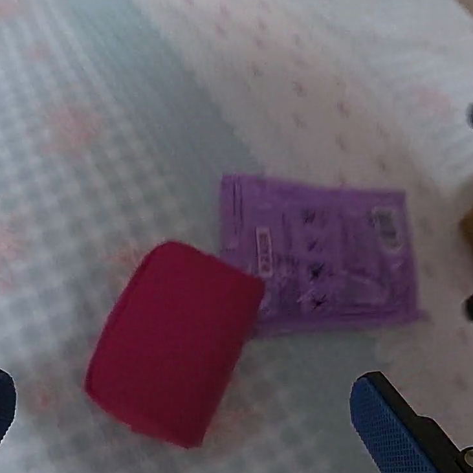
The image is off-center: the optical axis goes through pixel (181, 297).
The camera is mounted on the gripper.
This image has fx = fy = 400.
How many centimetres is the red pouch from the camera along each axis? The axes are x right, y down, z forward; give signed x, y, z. (-0.2, 2.9, 20.3)
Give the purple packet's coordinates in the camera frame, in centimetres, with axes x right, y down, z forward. (10.6, -0.9, 26.7)
